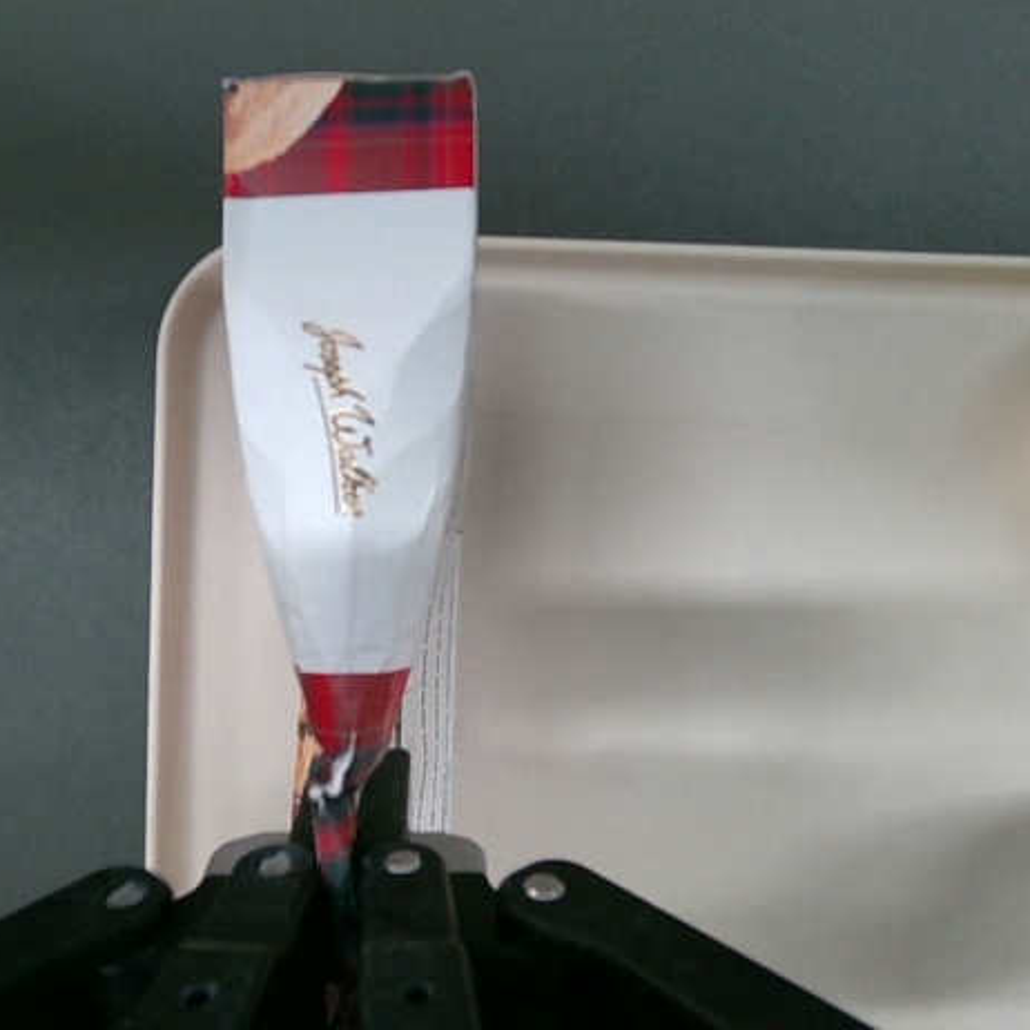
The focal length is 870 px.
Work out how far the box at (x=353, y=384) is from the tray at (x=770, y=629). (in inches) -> approx 7.1 in
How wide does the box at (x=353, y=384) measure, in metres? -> The box at (x=353, y=384): about 0.030 m.
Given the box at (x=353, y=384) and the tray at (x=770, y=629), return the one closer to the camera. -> the box
